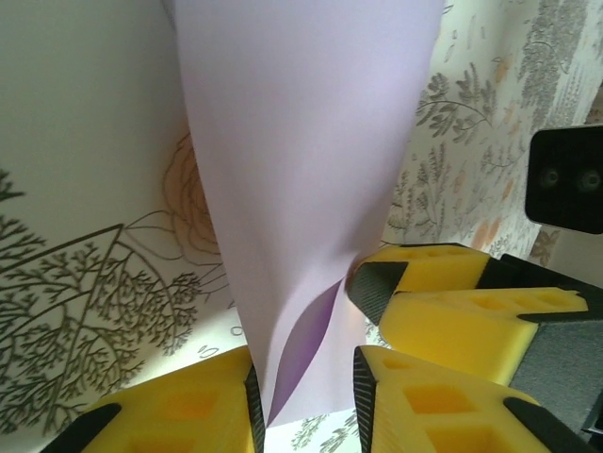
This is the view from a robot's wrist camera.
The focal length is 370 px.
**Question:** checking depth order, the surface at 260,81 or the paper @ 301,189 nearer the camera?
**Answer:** the surface at 260,81

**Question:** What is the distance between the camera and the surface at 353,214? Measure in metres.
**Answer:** around 0.130 m

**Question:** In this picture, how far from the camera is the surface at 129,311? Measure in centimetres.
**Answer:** around 8.1 cm

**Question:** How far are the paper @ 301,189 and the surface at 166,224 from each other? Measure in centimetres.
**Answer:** around 4.1 cm

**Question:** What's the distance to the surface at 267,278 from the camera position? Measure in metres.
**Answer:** around 0.107 m

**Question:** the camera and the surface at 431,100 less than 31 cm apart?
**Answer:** yes

